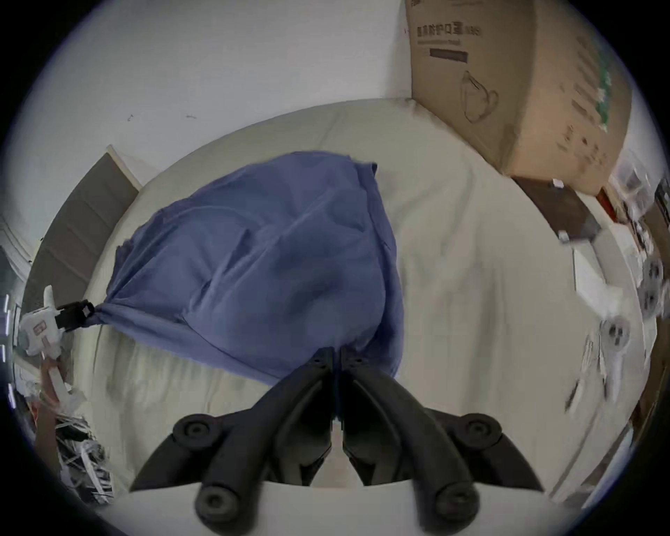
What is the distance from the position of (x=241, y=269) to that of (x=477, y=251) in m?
0.279

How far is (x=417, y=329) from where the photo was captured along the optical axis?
0.164 m

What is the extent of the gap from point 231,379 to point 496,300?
0.285 m

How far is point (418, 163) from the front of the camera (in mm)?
290

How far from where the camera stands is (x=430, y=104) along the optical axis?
0.442 meters

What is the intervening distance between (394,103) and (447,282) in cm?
68.9

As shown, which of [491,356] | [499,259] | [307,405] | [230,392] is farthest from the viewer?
[499,259]

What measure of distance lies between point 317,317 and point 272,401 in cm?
12.2

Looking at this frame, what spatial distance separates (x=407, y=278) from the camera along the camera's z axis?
191 millimetres

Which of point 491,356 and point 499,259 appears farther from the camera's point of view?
point 499,259

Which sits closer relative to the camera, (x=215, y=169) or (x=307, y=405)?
(x=307, y=405)

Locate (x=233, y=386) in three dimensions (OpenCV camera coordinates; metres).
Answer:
(-0.103, 0.120, 0.162)

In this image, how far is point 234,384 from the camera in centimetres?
16.3

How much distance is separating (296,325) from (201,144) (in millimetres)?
994

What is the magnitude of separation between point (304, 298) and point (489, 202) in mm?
290

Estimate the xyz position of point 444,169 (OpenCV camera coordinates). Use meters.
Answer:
(0.184, -0.167, 0.275)

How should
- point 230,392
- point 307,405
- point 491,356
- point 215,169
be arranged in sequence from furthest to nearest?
point 215,169, point 230,392, point 491,356, point 307,405

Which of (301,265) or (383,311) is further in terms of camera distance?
(301,265)

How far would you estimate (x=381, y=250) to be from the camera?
0.658 ft

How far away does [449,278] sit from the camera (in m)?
0.182

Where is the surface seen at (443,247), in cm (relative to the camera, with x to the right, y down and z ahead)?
(12.2, -2.3, 20.1)

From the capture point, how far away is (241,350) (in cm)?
17.5

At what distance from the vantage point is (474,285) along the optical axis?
0.172m
